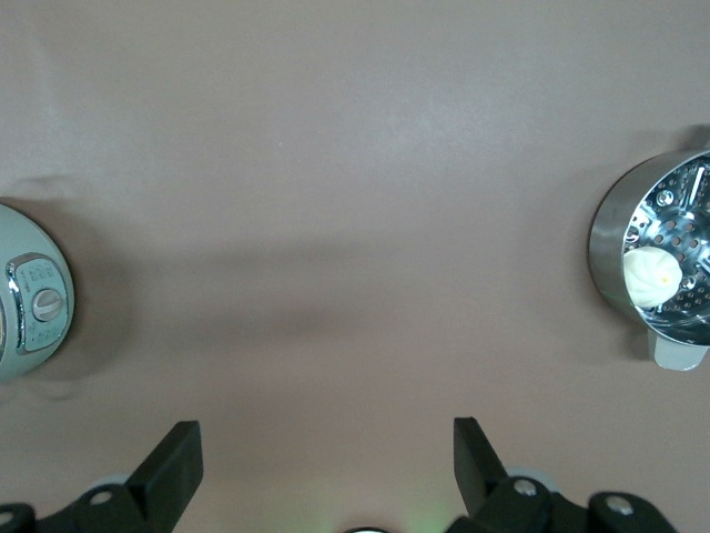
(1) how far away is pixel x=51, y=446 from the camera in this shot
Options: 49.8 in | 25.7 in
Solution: 25.7 in
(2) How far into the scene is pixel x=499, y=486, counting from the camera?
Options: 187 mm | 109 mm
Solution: 109 mm
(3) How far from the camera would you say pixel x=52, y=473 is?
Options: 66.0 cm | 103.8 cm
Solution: 66.0 cm
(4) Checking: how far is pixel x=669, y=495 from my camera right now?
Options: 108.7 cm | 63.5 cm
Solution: 63.5 cm
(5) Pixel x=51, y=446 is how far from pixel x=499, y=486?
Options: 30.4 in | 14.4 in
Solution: 30.4 in
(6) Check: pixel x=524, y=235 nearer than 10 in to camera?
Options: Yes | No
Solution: No
